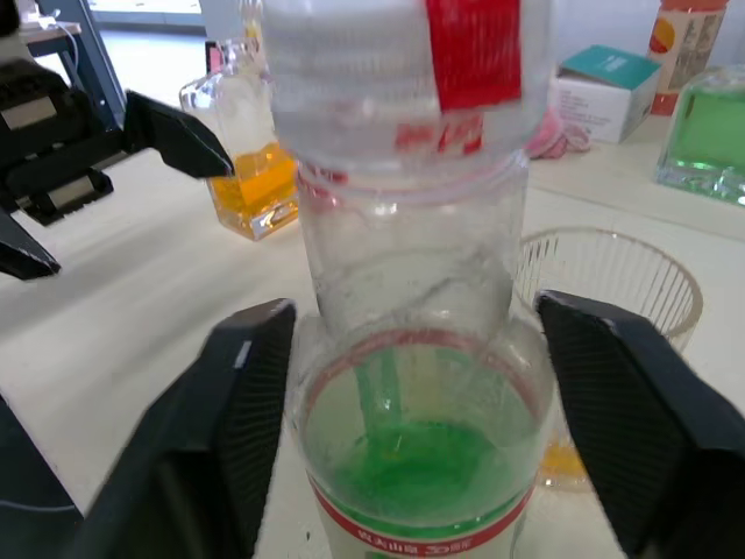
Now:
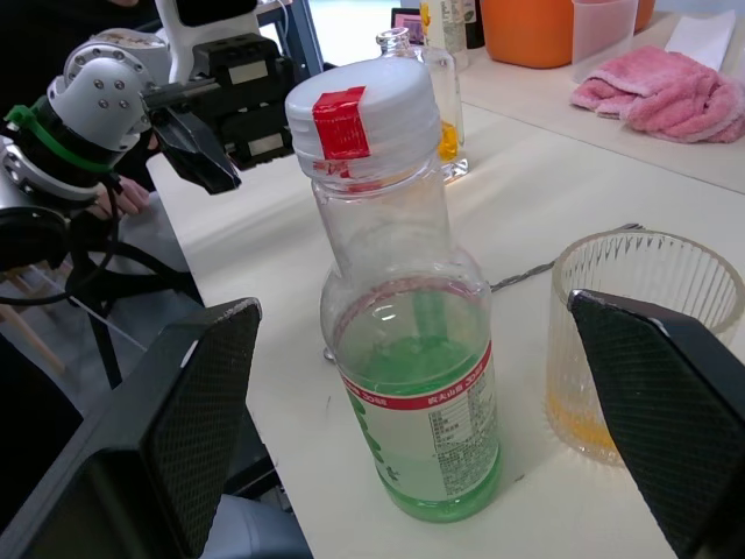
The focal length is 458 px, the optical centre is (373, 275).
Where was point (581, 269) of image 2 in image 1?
[527, 282]
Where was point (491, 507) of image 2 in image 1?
out of view
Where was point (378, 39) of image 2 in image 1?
[220, 50]
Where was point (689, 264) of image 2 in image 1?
[630, 263]
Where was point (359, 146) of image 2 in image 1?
moved
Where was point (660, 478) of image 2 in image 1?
on the gripper
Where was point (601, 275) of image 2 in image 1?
[543, 286]
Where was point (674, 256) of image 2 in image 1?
[613, 256]
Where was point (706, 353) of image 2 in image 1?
on the gripper
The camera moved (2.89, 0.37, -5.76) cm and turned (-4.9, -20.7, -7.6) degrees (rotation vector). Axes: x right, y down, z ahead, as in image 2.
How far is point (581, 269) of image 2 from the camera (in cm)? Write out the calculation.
In image 1: (527, 282)
Lens distortion: small
Corrected for the turn = (527, 282) rotated by (4.9, 20.7, 7.6) degrees = (747, 277)
Disparity in x = 747 - 581 = 166 px
Pixels from centre = 747 - 373 = 374 px
Depth = (focal length * move right - pixels from centre * move ahead) / disparity = (458 * 2.89 - 374 * (-5.76)) / 166 = (1323.62 - (-2154.24)) / 166 = 3477.86 / 166 = 21.0 cm
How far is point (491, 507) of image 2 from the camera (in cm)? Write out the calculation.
In image 1: out of view, so can't triangulate
Depth ~ 22.0 cm
